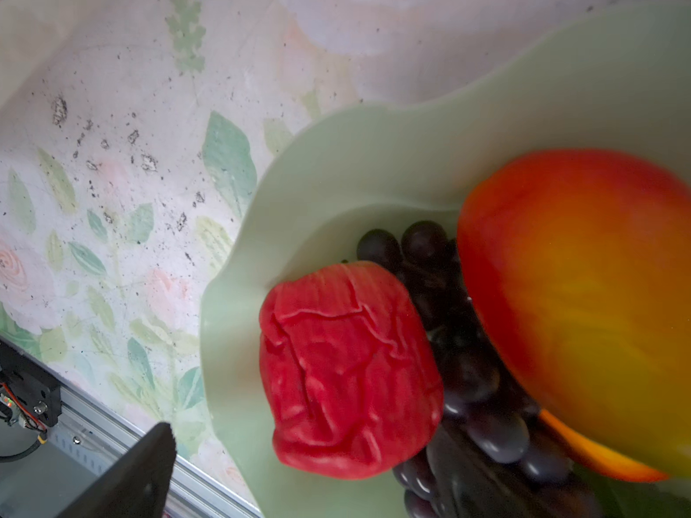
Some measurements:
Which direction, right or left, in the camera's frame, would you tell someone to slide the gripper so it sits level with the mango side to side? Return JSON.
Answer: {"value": "right"}
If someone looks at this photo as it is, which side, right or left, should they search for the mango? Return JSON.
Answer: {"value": "right"}
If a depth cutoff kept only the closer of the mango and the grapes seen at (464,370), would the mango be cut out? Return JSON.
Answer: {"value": "no"}
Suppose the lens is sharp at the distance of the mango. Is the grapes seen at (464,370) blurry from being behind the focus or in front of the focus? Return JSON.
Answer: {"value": "behind the focus"}
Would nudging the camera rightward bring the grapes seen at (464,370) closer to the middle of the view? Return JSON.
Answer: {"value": "yes"}
